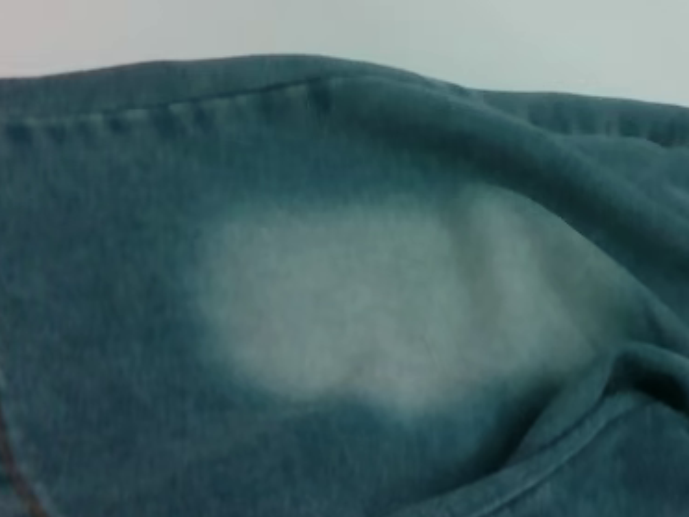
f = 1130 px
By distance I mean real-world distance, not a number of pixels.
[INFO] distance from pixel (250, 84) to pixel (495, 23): 20.8 centimeters.
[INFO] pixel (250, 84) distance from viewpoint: 38.6 centimeters.
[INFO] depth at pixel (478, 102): 44.0 centimeters.
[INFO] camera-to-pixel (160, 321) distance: 31.4 centimeters.
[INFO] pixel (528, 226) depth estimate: 42.3 centimeters.
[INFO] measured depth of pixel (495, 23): 55.5 centimeters.
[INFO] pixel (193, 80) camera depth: 37.5 centimeters.
